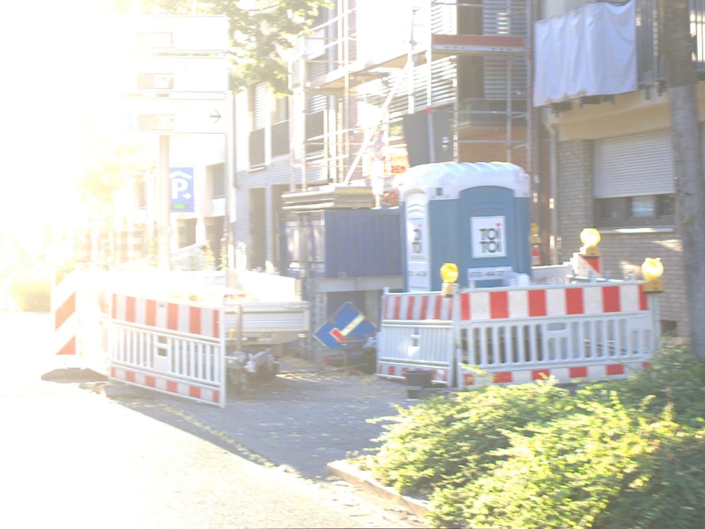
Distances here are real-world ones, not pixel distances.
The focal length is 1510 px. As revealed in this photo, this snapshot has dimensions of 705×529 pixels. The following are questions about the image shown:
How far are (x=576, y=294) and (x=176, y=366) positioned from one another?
392 cm

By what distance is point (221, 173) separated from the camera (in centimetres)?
4517

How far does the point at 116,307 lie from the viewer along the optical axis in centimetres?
1722

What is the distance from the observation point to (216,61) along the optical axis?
20.9 meters

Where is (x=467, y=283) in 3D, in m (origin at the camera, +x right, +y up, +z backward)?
(1.14, -0.18, -14.92)

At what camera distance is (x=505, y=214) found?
16.1 metres

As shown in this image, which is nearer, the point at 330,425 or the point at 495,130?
the point at 330,425

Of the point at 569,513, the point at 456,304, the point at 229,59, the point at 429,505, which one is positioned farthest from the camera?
the point at 229,59

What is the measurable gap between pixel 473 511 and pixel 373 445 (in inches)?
144

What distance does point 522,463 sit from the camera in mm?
7387

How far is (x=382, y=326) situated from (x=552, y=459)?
10.8 meters

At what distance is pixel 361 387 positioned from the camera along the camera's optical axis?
15970 millimetres

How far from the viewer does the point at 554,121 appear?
22929 mm

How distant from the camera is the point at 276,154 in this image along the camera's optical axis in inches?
1545

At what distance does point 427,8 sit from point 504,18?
1288 mm

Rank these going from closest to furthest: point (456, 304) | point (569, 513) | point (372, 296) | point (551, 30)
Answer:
point (569, 513)
point (456, 304)
point (372, 296)
point (551, 30)

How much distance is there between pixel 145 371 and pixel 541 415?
723 centimetres

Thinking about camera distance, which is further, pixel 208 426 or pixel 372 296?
pixel 372 296

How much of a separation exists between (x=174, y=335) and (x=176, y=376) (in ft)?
1.28

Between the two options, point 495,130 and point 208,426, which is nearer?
point 208,426

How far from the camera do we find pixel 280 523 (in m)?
8.49

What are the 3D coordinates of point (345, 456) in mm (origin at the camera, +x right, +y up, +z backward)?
(-49, -1387, -10979)

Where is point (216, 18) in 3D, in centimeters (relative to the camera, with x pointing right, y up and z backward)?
(-190, 340, -2099)
